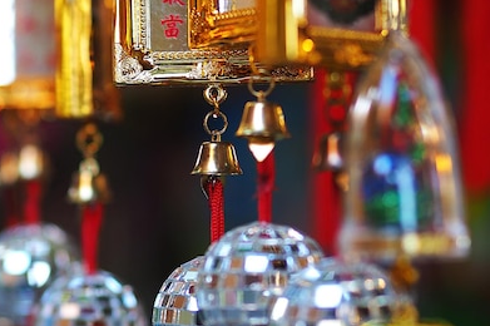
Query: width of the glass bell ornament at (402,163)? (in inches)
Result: roughly 1.0 in
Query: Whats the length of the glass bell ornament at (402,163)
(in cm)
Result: roughly 5.3 cm
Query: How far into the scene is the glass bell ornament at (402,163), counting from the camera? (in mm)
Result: roughly 538 mm
